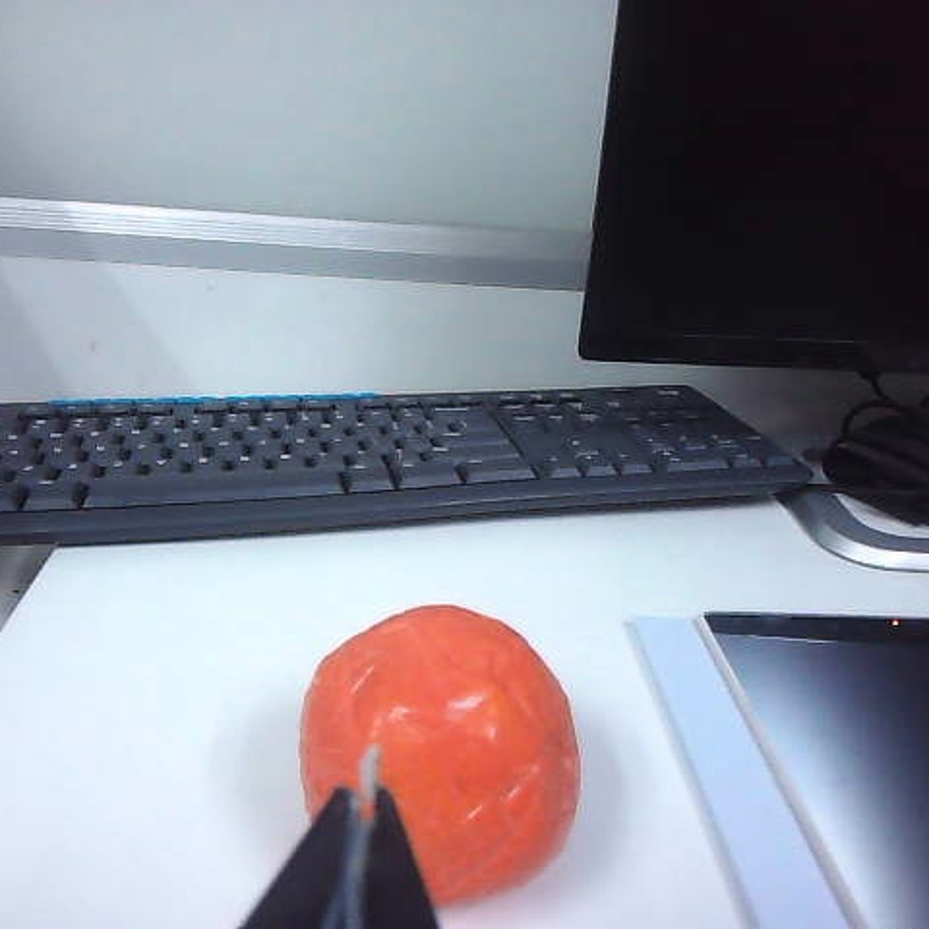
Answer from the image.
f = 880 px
The distance from the fingertips to the keyboard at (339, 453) is 36.0cm.
The distance from the fingertips to the orange is 12.1cm.
